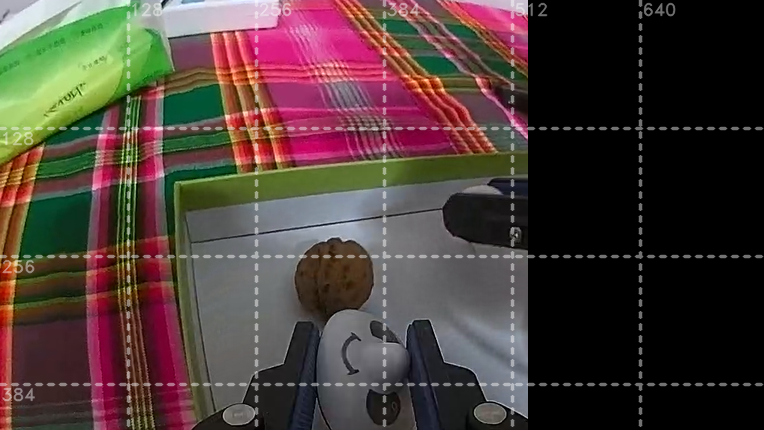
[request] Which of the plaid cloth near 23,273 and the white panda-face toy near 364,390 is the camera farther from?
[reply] the plaid cloth
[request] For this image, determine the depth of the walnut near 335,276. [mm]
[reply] approximately 140 mm
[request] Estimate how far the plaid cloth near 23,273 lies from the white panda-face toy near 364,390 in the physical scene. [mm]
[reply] approximately 152 mm
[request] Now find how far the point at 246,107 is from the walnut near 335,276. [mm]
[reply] approximately 135 mm
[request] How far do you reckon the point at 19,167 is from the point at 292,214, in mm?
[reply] approximately 160 mm
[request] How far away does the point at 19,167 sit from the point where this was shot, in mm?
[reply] approximately 210 mm
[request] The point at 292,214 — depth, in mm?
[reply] approximately 174 mm
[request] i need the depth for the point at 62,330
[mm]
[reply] approximately 150 mm
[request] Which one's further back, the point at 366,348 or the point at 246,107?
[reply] the point at 246,107
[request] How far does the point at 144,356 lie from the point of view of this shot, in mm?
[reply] approximately 145 mm
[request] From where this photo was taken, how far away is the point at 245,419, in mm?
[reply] approximately 76 mm
